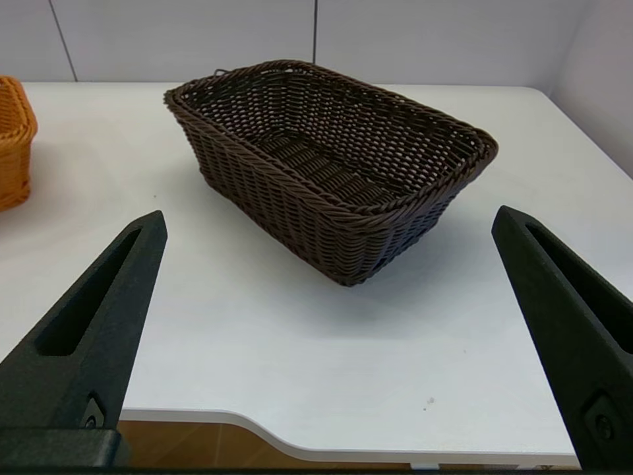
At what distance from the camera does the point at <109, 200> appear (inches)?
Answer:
16.8
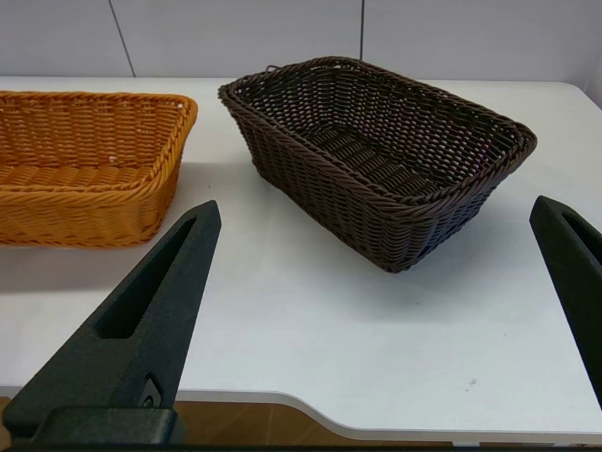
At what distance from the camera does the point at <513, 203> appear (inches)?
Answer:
15.7
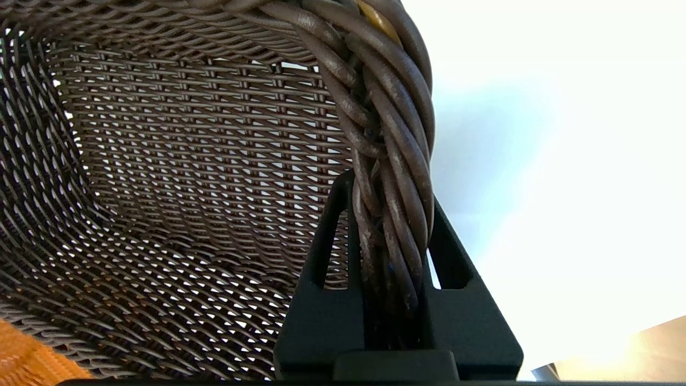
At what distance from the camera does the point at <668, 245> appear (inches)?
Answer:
9.2
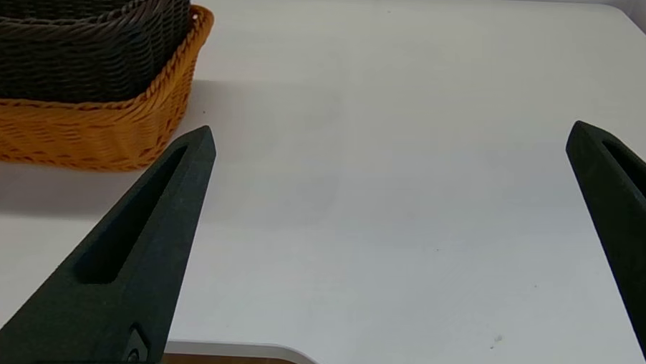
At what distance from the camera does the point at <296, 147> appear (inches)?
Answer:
15.9
